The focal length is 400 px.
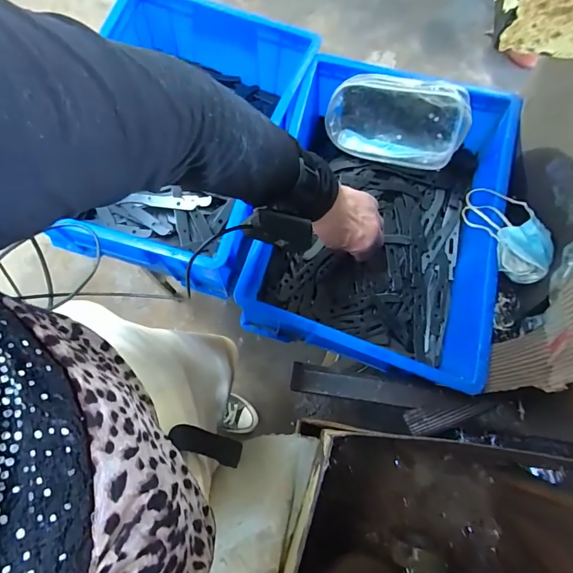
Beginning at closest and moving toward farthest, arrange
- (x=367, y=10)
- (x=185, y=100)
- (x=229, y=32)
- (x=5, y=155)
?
(x=5, y=155) → (x=185, y=100) → (x=229, y=32) → (x=367, y=10)

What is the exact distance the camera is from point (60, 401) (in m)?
0.164

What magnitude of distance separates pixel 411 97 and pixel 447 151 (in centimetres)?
9.4

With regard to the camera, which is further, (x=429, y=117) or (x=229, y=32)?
(x=229, y=32)

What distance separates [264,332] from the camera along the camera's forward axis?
57.3 centimetres

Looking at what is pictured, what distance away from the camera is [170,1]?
59.5cm

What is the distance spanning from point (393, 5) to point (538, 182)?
152.2 centimetres

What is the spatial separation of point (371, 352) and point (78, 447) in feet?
1.119

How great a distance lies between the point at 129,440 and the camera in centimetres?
18.2

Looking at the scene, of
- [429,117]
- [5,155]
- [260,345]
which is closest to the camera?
[5,155]

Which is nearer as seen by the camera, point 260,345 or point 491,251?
point 491,251

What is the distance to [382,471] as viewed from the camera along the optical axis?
51.6cm

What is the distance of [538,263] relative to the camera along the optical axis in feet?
1.519

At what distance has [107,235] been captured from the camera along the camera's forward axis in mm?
472

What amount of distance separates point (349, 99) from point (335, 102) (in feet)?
0.070

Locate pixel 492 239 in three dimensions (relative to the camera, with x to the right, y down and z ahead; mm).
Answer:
(248, -56, 477)

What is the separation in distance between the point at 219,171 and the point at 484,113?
18.77 inches

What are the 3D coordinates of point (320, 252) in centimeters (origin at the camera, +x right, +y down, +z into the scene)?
(5.0, -5.0, 57.5)

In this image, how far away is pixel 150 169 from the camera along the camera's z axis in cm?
22.4

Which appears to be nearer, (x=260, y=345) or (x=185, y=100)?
(x=185, y=100)

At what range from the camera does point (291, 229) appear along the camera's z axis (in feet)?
1.268

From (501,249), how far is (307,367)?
279mm

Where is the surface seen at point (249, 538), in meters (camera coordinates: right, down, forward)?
(-0.041, 0.278, 0.437)
